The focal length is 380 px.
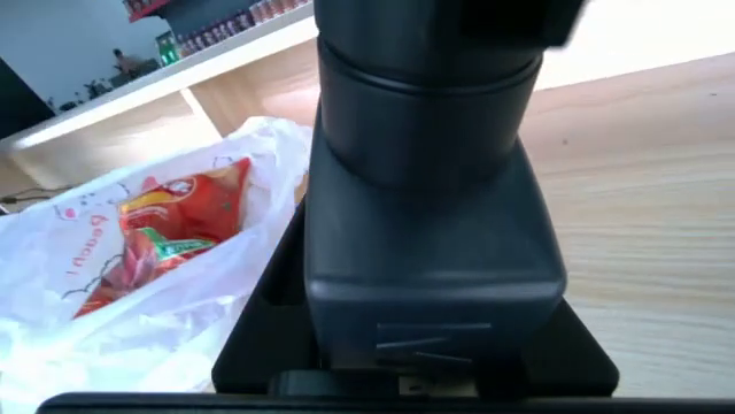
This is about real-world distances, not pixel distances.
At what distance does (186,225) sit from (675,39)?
47.9 centimetres

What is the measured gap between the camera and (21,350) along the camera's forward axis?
0.218 metres

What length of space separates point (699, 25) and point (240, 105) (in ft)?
1.725

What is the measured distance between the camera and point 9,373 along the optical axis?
225mm

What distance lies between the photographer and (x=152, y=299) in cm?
24.4

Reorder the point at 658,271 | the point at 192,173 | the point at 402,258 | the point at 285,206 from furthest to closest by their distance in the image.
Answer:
the point at 192,173 → the point at 285,206 → the point at 658,271 → the point at 402,258

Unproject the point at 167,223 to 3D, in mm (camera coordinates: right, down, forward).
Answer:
(-178, 18, 330)

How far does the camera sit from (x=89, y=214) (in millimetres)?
385

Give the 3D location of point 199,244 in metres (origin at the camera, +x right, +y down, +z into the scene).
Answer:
(-0.136, 0.033, 0.300)

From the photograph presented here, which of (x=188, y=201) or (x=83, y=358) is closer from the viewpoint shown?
(x=83, y=358)

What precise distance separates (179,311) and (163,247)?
59 millimetres

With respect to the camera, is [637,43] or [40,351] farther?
[637,43]

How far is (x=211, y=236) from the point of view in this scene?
1.171 feet

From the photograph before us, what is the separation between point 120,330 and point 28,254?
176mm

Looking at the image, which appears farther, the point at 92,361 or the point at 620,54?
the point at 620,54

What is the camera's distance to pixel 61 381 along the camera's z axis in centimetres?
23.1

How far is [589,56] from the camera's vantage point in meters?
0.373

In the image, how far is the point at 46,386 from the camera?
23.1cm

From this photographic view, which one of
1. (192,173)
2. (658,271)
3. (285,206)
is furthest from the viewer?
(192,173)

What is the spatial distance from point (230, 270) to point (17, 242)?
223 mm

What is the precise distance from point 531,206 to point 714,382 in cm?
18.5

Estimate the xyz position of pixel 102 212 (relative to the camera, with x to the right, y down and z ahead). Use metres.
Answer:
(-0.279, 0.009, 0.391)

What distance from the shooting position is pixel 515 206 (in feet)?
0.209
